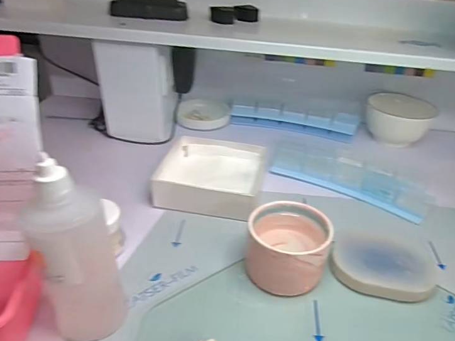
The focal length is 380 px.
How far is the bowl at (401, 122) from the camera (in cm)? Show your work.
Edges: (365, 114), (437, 114)
Actual size ≈ 12.9 cm
Size in the image = 437 - 365 = 72 px
Depth = focal length × actual size / size in the image = 380 × 12.9 / 72 = 68.1 cm
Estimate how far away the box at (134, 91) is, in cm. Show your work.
Edges: (132, 43), (132, 142)
Actual size ≈ 15.5 cm
Size in the image = 142 - 43 = 99 px
Depth = focal length × actual size / size in the image = 380 × 15.5 / 99 = 59.5 cm
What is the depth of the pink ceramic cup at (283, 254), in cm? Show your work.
Edges: (289, 200), (289, 297)
Actual size ≈ 9.6 cm
Size in the image = 297 - 200 = 97 px
Depth = focal length × actual size / size in the image = 380 × 9.6 / 97 = 37.6 cm
